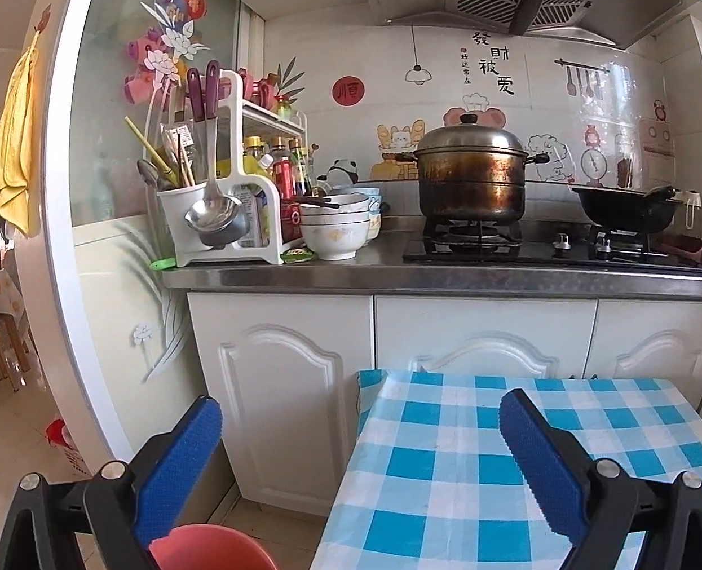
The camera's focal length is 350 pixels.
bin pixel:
column 230, row 562
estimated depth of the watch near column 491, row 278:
watch not found
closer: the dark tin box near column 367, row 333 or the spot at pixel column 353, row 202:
no dark tin box in view
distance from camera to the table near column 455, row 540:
10.5 inches
